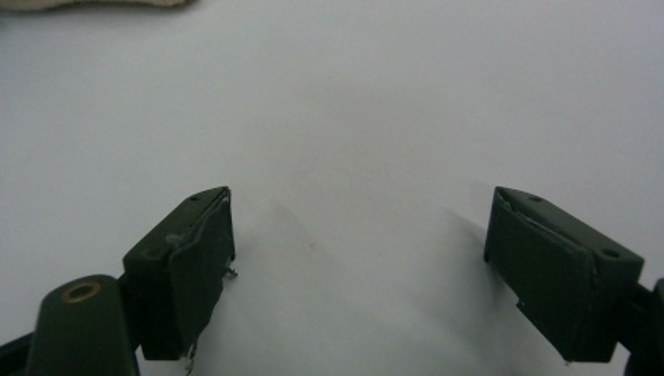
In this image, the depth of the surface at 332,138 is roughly 13 cm.
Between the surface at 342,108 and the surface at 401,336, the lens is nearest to the surface at 401,336.
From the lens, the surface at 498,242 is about 9 cm away.
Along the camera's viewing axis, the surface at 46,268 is 10 cm out.
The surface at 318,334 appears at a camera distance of 10 cm.
